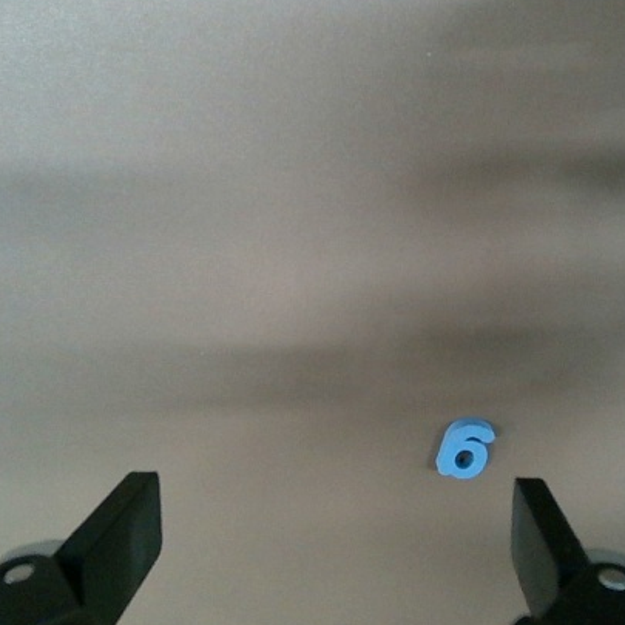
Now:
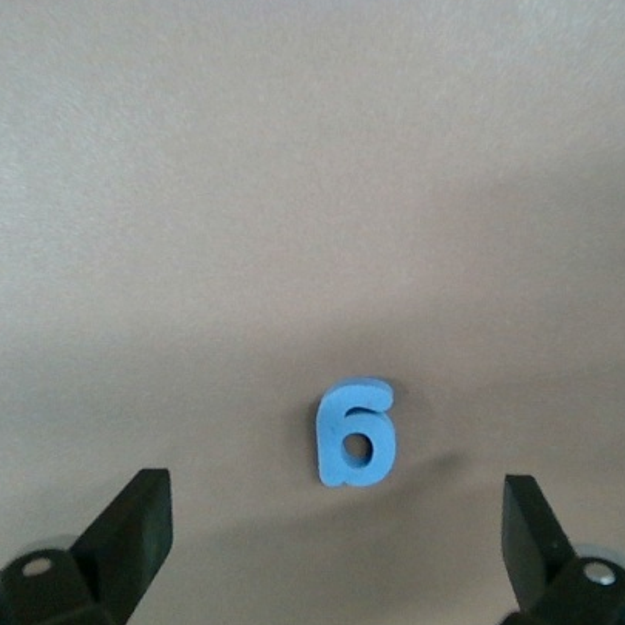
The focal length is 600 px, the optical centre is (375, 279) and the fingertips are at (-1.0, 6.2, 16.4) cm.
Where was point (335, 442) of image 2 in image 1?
[452, 453]
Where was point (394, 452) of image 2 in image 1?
[485, 464]
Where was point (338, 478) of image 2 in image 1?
[448, 471]
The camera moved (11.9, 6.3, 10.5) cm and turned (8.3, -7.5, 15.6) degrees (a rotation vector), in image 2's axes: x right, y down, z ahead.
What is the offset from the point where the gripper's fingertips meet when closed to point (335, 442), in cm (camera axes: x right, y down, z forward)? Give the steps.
Same point in image 1: (452, 453)
Lens distortion: small
Without the rotation = (452, 453) rotated by (-8.3, 7.5, -15.6) degrees = (600, 517)
Parallax in x = 600 - 335 = 265 px
Pixels from centre = 600 - 375 = 225 px
Depth = (focal length * move right - pixels from centre * move ahead) / parallax = (600 * 11.9 - 225 * 10.5) / 265 = (7140 - 2362.5) / 265 = 4777.5 / 265 = 18.0 cm
Right of the camera = (x - centre x) * depth / focal length = (335 - 375) * 18.0 / 600 = -1.2 cm
Down from the camera = (y - centre y) * depth / focal length = (442 - 279) * 18.0 / 600 = 4.9 cm
Offset = (right, down, depth) - fingertips = (-1.2, 4.9, 18.0) - (-1.0, 6.2, 16.4) = (-0.2, -1.3, 1.6) cm
Between the fingers? no
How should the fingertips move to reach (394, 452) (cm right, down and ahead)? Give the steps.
Same point in image 1: (485, 464)
Lens distortion: small
Without the rotation = (485, 464) rotated by (-8.3, 7.5, -15.6) degrees = (640, 521)
Parallax in x = 640 - 394 = 246 px
Pixels from centre = 640 - 375 = 265 px
Depth = (focal length * move right - pixels from centre * move ahead) / parallax = (600 * 11.9 - 265 * 10.5) / 246 = (7140 - 2782.5) / 246 = 4357.5 / 246 = 17.7 cm
Right of the camera = (x - centre x) * depth / focal length = (394 - 375) * 17.7 / 600 = 0.6 cm
Down from the camera = (y - centre y) * depth / focal length = (452 - 279) * 17.7 / 600 = 5.1 cm
Offset = (right, down, depth) - fingertips = (0.6, 5.1, 17.7) - (-1.0, 6.2, 16.4) = (1.6, -1.1, 1.3) cm
Between the fingers? maybe
